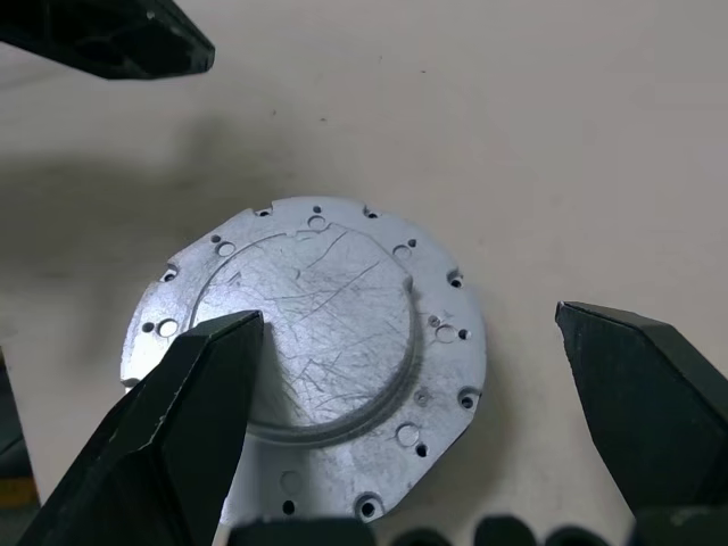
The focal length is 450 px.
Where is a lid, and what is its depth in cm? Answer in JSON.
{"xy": [313, 341], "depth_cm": 10.1}
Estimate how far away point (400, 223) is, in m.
0.122
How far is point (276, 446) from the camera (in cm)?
9.5
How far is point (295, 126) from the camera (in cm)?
20.3
